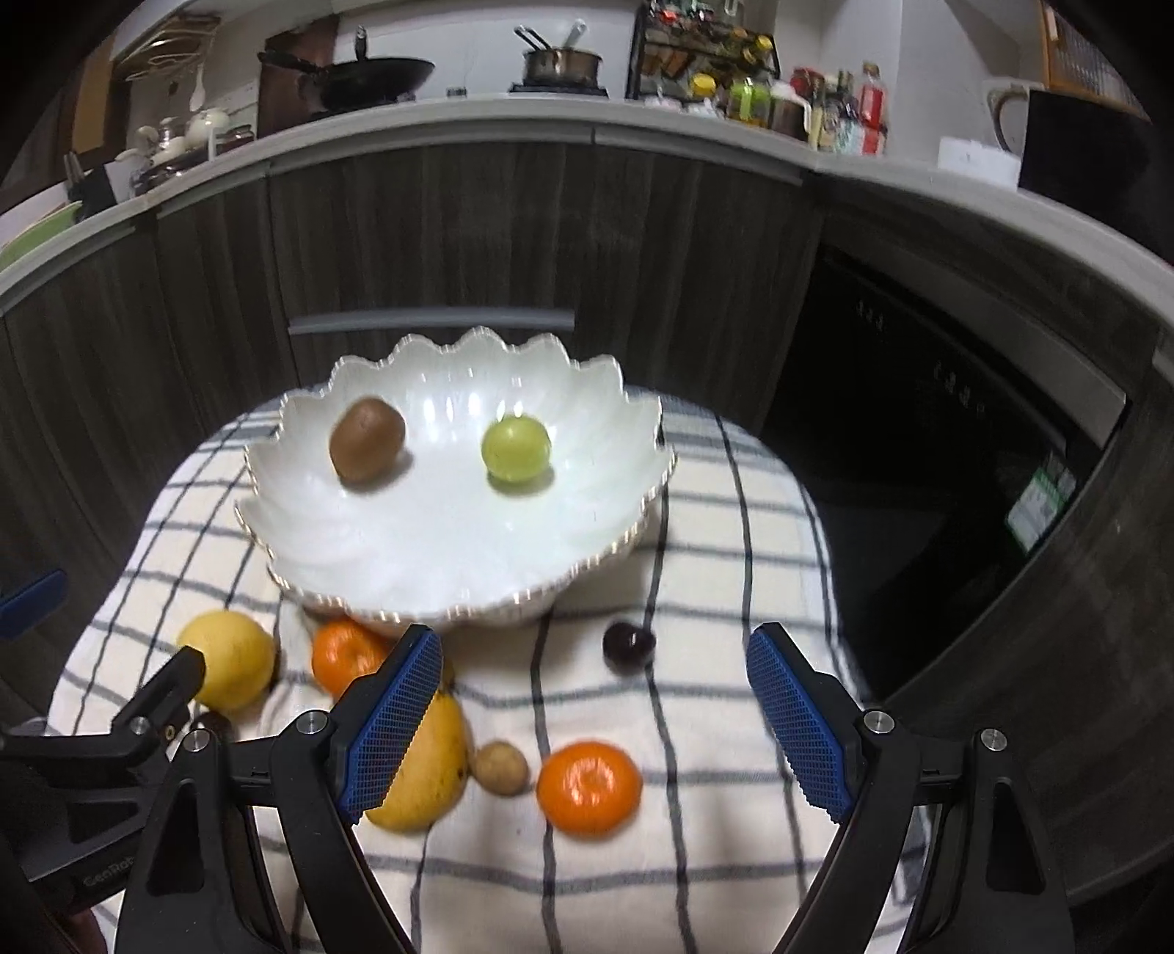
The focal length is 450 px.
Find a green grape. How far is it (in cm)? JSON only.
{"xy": [515, 448], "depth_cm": 30.9}
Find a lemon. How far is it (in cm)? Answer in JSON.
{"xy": [227, 658], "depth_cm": 16.1}
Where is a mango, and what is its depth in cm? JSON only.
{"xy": [430, 778], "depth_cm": 15.7}
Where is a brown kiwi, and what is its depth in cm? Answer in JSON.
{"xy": [366, 438], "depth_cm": 28.9}
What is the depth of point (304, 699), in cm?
19.5
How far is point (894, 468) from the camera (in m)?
0.488
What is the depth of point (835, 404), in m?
0.625
